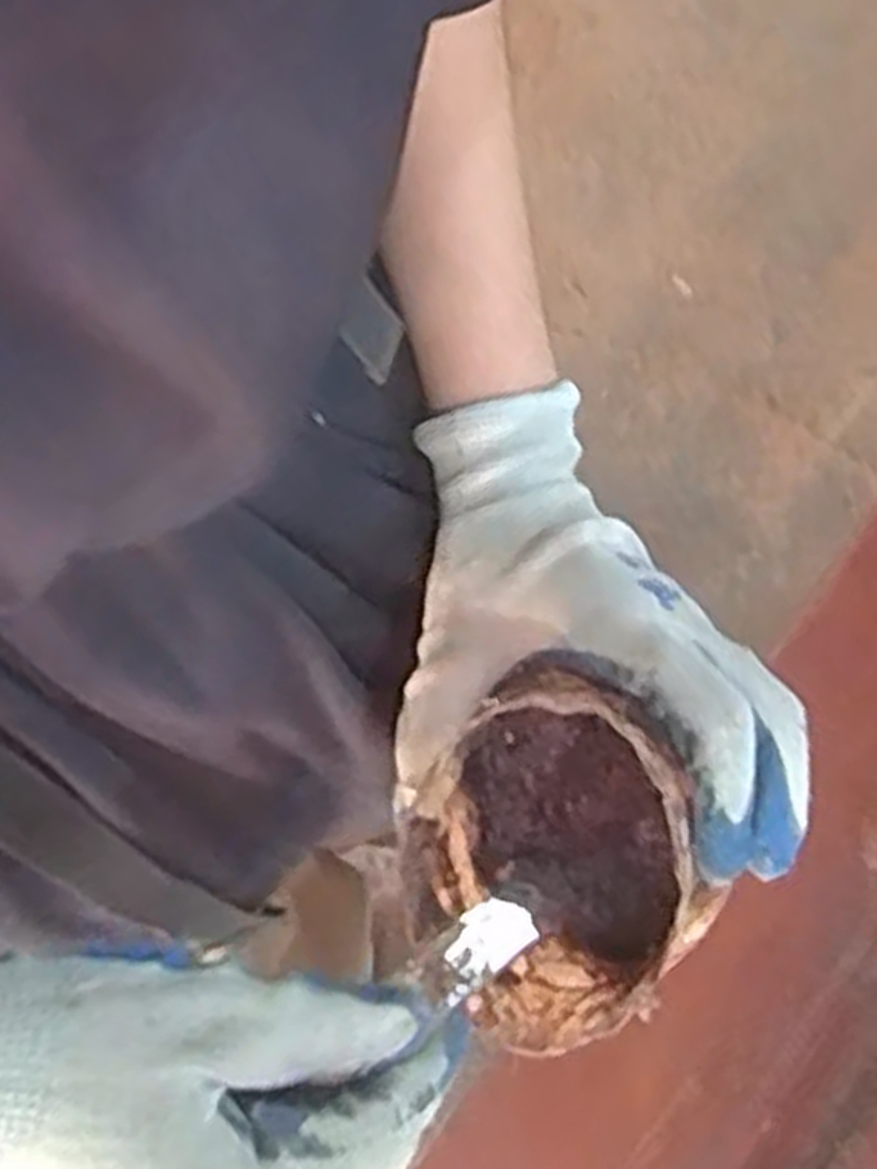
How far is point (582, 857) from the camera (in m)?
0.315
